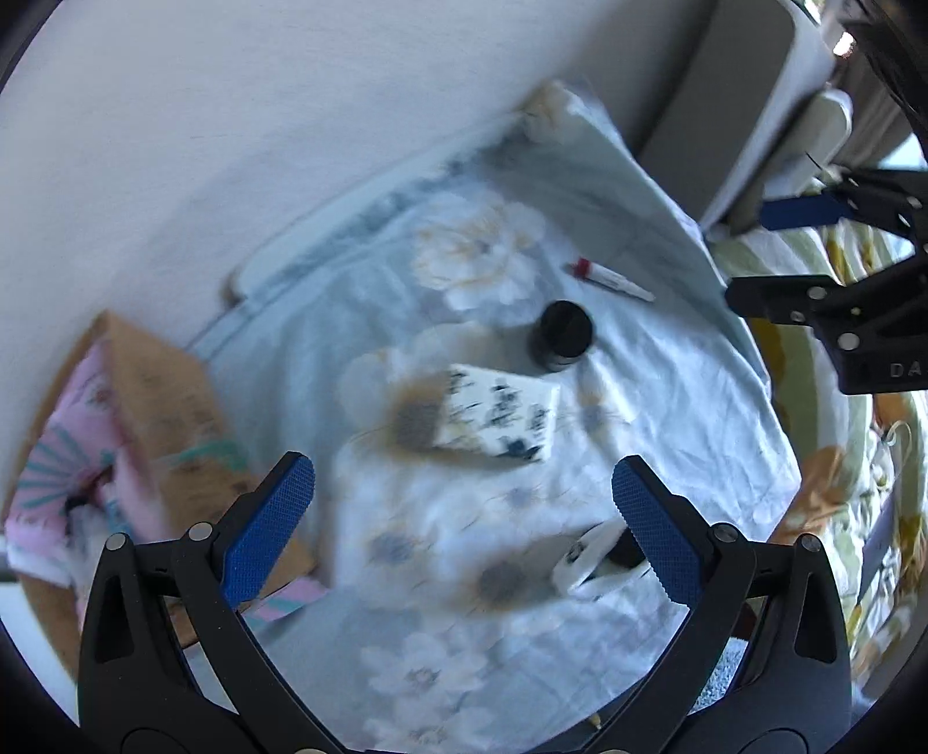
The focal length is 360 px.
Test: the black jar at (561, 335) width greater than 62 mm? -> no
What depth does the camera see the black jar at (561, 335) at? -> 20.8 cm
